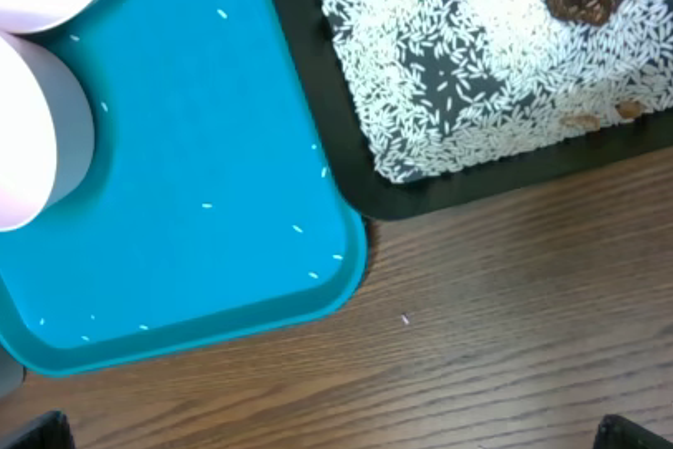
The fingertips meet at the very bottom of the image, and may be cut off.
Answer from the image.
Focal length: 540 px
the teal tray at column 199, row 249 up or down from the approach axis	down
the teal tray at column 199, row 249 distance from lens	13.2 inches
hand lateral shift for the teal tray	3.3 inches to the left
